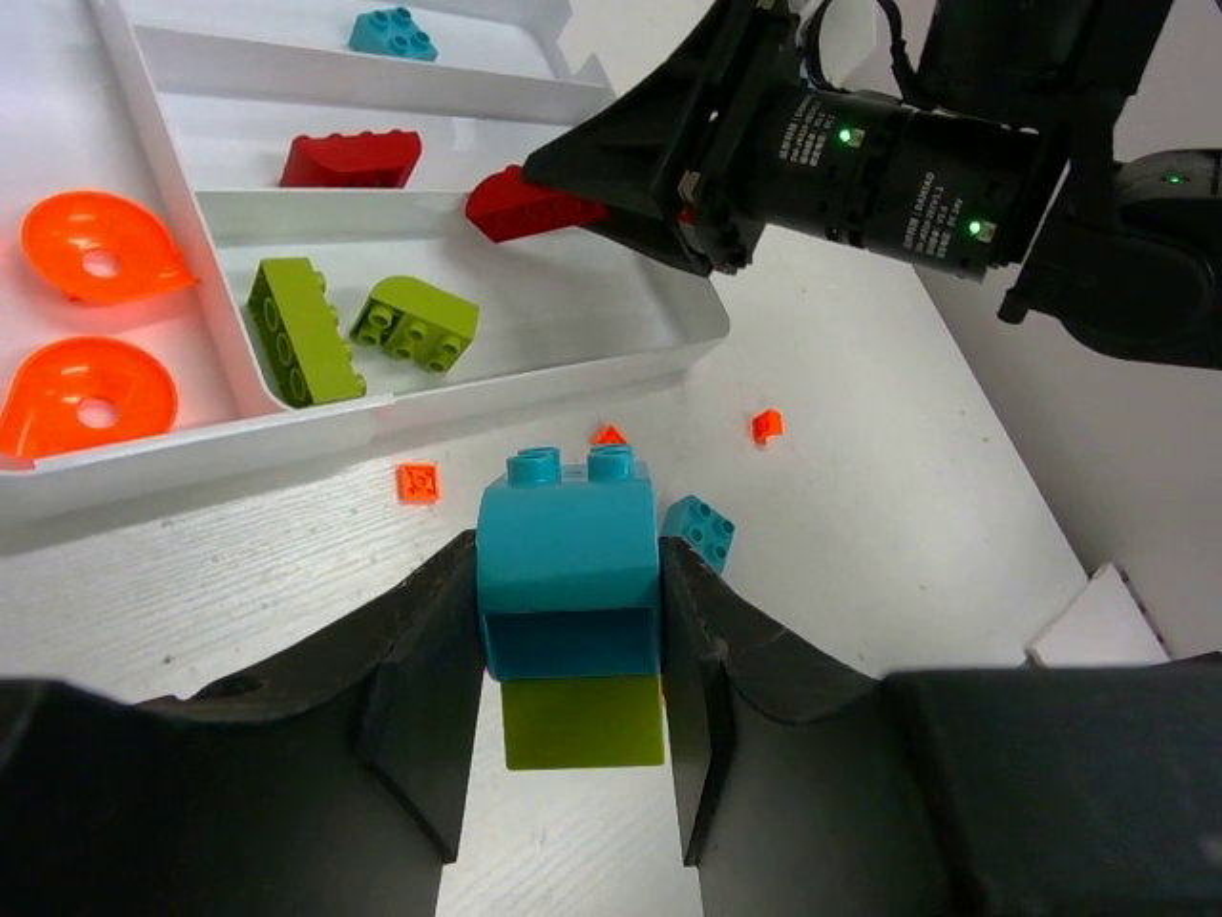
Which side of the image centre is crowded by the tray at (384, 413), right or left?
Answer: left
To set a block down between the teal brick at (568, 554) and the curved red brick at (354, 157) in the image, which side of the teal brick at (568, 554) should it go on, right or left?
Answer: left
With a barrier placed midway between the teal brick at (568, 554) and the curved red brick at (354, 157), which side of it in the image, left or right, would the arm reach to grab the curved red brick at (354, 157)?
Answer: left
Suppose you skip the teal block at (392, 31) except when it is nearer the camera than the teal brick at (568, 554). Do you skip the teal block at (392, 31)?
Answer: yes
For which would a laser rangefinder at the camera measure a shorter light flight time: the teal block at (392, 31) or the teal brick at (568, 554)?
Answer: the teal brick
